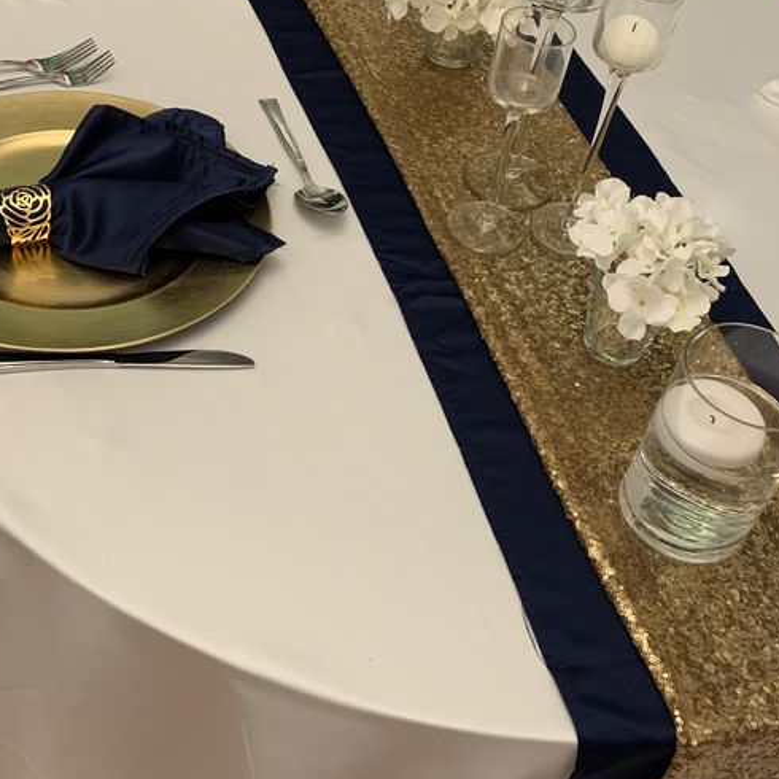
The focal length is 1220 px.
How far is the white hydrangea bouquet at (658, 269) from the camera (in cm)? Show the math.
Endpoints: (623, 182), (624, 339)
Physical span ≈ 11.5 cm
Span in pixels = sqrt((624 - 623)^2 + (339 - 182)^2) = 157 px
Distance = focal length * physical span / span in pixels = 1220 * 11.5 / 157 = 89.4 cm
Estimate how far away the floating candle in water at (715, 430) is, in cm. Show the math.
Endpoints: (650, 425), (765, 425)
Physical span ≈ 7.9 cm
Span in pixels = 765 - 650 = 115 px
Distance = focal length * physical span / span in pixels = 1220 * 7.9 / 115 = 83.8 cm
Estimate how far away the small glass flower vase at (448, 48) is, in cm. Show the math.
Endpoints: (424, 48), (478, 48)
Physical span ≈ 5.7 cm
Span in pixels = 478 - 424 = 54 px
Distance = focal length * physical span / span in pixels = 1220 * 5.7 / 54 = 128.8 cm
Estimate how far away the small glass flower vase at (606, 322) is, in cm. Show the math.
Endpoints: (593, 277), (654, 340)
Physical span ≈ 7.1 cm
Span in pixels = sqrt((654 - 593)^2 + (340 - 277)^2) = 88 px
Distance = focal length * physical span / span in pixels = 1220 * 7.1 / 88 = 98.4 cm
